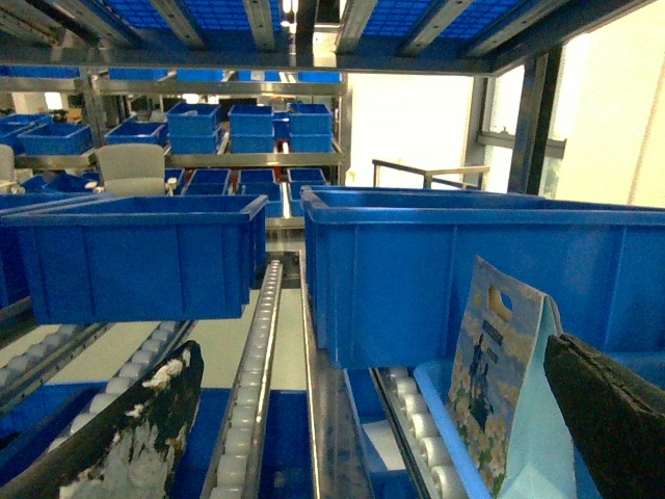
1. Does point (260, 338) lie farther from the camera than point (312, 24)? True or false?
false
2. Okay, point (360, 455) versus point (313, 212): which one's closer to the camera? Tell me briefly.
Looks like point (360, 455).
3. Can you tell if point (640, 398) is closer to the camera than point (264, 23)? True or false?
true
4. Estimate the camera's range to point (635, 311). Tell me briefly.
Somewhere near 47 centimeters.
5. What's the 3D distance point (313, 212) to point (264, 23)? Tell me briefly.
52 centimeters
6. If you stretched a string from point (312, 24) straight to point (640, 398), how long would it be? Tell me briefly.
It's about 88 centimeters.
